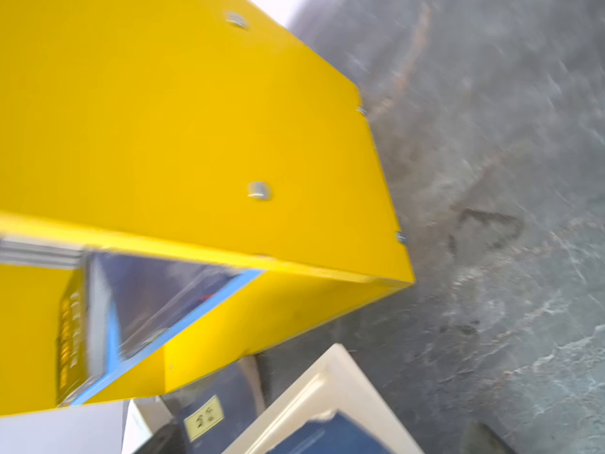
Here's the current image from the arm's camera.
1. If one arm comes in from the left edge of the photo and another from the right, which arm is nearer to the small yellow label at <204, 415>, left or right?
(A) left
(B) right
A
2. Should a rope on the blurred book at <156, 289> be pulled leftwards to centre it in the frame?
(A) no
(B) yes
A
